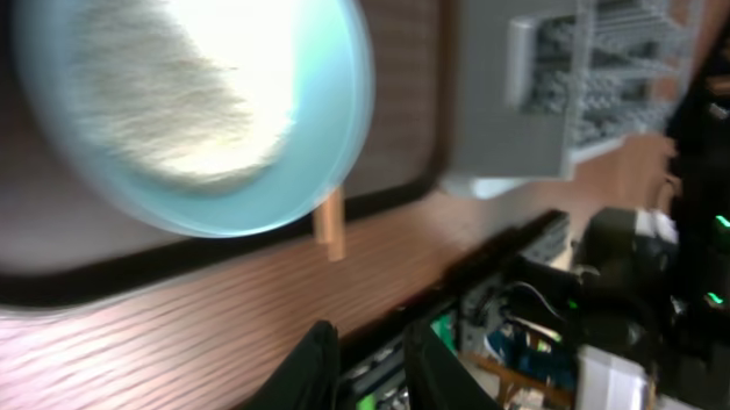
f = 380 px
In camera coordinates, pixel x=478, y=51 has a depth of 28 centimeters.
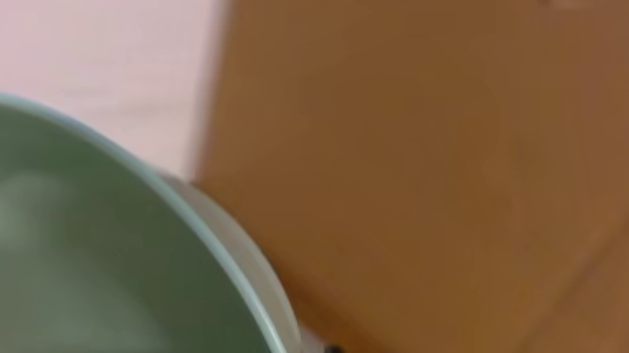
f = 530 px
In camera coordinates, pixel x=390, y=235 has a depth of 48 centimeters.
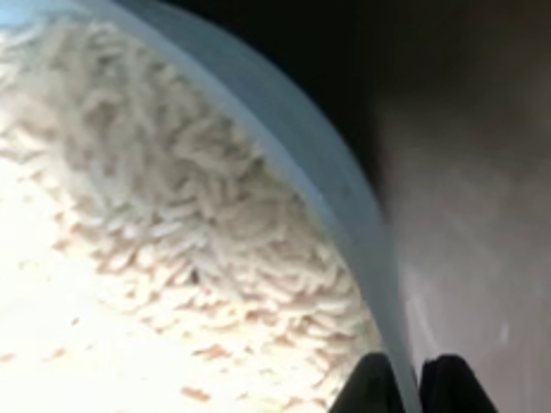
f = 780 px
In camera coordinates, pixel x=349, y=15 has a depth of 13 centimeters.
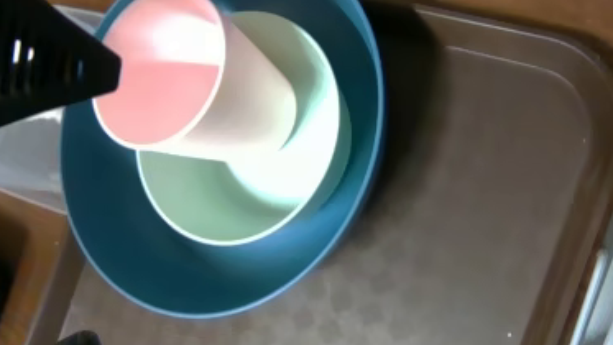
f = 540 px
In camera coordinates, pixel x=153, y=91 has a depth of 25 centimeters.
